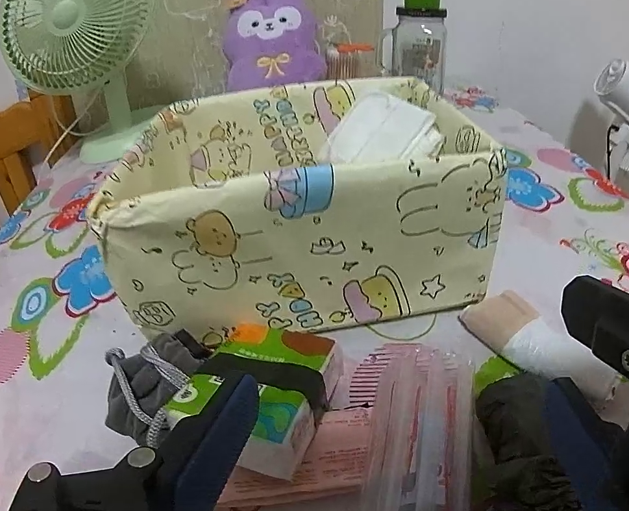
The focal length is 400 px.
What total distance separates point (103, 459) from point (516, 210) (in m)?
0.334

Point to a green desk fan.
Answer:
[76, 28]

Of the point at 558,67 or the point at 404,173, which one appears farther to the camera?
the point at 558,67

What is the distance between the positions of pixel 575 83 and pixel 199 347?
852mm

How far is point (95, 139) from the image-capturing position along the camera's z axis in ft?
1.683

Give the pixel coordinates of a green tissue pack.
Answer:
(264, 386)

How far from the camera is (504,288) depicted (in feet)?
0.741

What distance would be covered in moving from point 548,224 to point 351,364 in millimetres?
196

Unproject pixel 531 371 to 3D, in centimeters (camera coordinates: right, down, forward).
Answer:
(10.6, 5.8, 17.0)

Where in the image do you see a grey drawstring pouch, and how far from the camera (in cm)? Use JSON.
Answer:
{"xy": [147, 392], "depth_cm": 16.6}

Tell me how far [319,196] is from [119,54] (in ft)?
1.340

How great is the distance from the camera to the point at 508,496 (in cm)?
10.4

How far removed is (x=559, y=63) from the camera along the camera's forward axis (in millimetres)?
622

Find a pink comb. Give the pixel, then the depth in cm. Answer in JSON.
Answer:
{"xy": [420, 457], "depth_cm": 13.3}

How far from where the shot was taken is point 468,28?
0.585m

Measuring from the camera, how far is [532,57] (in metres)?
0.617

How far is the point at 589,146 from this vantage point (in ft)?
2.432

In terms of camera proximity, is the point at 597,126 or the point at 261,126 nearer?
the point at 261,126

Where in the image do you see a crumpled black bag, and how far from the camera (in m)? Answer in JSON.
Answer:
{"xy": [530, 502], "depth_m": 0.100}

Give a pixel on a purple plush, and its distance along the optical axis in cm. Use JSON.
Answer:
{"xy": [271, 35], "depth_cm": 48.6}

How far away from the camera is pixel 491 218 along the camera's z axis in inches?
6.95

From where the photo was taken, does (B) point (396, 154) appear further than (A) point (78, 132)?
No

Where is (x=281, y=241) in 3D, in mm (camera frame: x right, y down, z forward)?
(-14, -6, 172)
